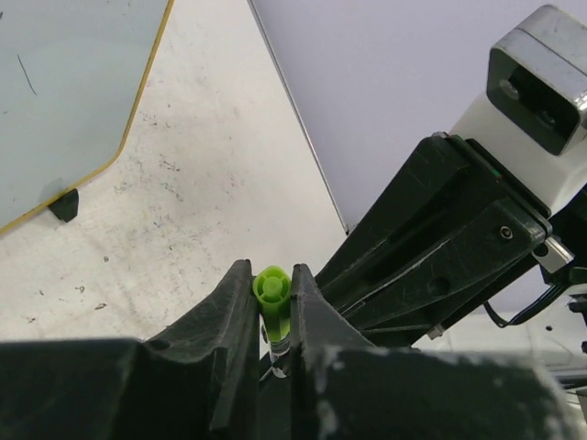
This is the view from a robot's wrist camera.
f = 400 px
what is distance of the surface at x=29, y=323 to the camera
Reply in plain English. Roughly 30.3 cm.
Which of the two, the surface at x=222, y=219 or the surface at x=282, y=202, is further from the camera? Reply in plain English. Looks like the surface at x=282, y=202.
How far is the surface at x=282, y=202 located from the surface at x=377, y=38? Reply in plain English. ~35.8 cm
Which is nearer to the camera, would you say: the surface at x=398, y=272 or the surface at x=467, y=98? Reply in plain English. The surface at x=398, y=272 is nearer the lens.
Say whether the surface at x=377, y=38 sits closer to the lens than the surface at x=36, y=51 does. No.
